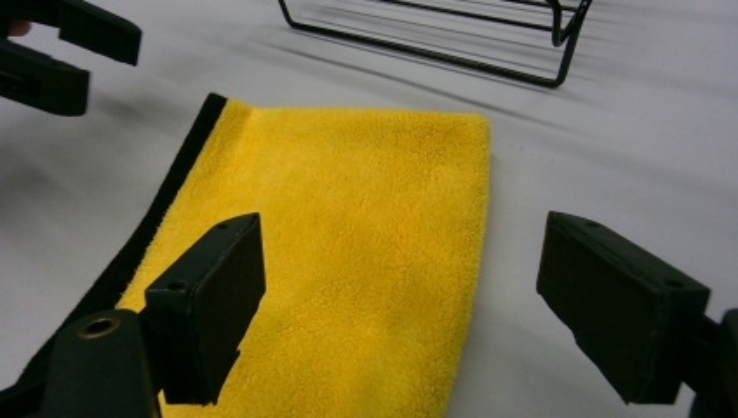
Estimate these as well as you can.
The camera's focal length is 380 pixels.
closest to lens, point <112, 206> or the yellow cloth at <348, 235> - the yellow cloth at <348, 235>
point <516, 352> depth - 0.13 m
sensor-to-point <103, 75> distance - 0.30 m
farther object (point <599, 119> | point <613, 222>) - point <599, 119>
point <462, 321> or point <683, 281> in front - point <683, 281>
spatial distance the yellow cloth at <348, 235> to point <599, 119> - 0.13 m
